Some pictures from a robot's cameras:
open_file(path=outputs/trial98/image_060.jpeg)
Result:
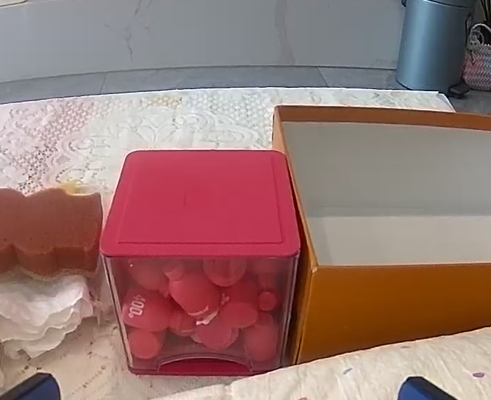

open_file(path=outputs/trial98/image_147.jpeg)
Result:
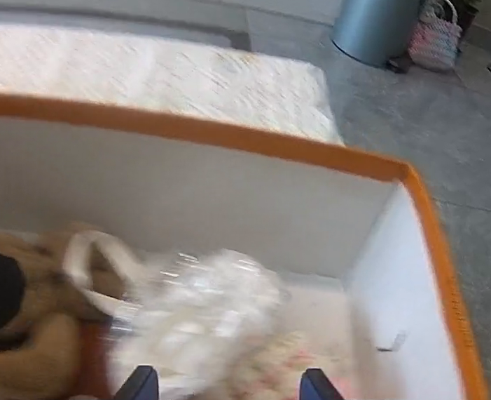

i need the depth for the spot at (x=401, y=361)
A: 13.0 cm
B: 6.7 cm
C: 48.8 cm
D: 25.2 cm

D

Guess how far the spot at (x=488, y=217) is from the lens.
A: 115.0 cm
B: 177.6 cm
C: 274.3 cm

A

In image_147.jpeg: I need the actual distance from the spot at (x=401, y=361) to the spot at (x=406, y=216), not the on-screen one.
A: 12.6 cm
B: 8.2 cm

B

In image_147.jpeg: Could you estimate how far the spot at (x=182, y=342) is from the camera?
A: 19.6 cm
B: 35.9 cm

A

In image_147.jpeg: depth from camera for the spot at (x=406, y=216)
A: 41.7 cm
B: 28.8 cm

B

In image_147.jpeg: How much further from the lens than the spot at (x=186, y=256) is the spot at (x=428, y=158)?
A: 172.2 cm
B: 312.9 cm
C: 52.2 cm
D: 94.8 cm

D

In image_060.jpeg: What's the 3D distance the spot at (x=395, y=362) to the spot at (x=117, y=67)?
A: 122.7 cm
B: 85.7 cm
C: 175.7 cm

C

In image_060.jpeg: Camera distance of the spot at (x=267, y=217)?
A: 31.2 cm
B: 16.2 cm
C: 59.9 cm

A

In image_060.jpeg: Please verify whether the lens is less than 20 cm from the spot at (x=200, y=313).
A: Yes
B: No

B

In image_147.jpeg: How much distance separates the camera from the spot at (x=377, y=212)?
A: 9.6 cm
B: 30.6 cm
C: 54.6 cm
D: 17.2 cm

B

